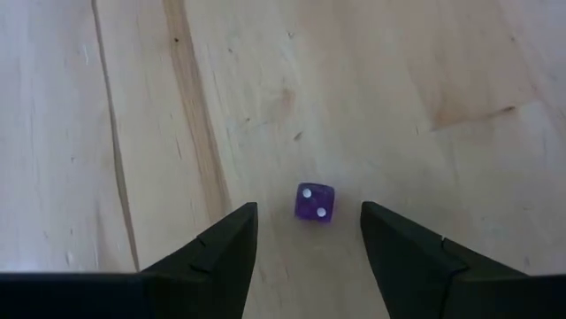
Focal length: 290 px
Could you estimate how far the tiny purple die is from the camera? Answer in millimetres. Format: JSON
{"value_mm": 102}

open gripper how much for the tiny purple die? Answer in millimetres. Format: JSON
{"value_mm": 14}

